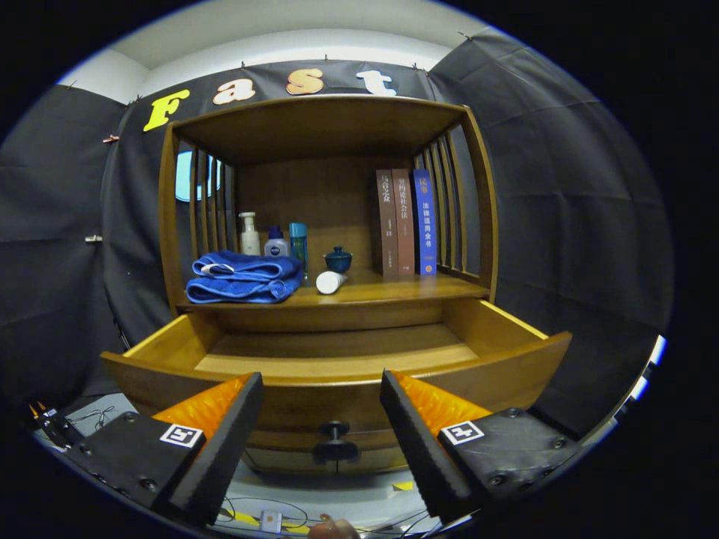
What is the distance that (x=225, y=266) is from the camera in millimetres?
355

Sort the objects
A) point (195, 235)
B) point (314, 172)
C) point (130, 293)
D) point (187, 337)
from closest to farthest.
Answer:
1. point (187, 337)
2. point (195, 235)
3. point (314, 172)
4. point (130, 293)

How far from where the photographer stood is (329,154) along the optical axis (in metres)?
0.60

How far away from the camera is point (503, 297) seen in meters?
0.90

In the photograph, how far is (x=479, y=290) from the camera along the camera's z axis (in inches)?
14.88

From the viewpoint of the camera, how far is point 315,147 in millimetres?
534

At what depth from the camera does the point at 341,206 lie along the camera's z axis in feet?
2.17

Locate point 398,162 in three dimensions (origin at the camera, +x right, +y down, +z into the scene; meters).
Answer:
(0.125, -0.364, 0.659)

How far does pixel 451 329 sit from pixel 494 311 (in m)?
0.15

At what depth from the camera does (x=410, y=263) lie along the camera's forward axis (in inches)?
21.28

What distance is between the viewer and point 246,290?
1.100ft

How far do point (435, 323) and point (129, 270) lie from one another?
52.27 inches

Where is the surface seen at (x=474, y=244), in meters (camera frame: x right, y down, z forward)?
(0.485, -0.122, 0.946)

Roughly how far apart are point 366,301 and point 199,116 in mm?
462

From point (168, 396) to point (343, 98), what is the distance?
503 mm

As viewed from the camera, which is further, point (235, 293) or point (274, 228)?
point (274, 228)

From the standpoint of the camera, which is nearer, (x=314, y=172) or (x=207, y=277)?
(x=207, y=277)
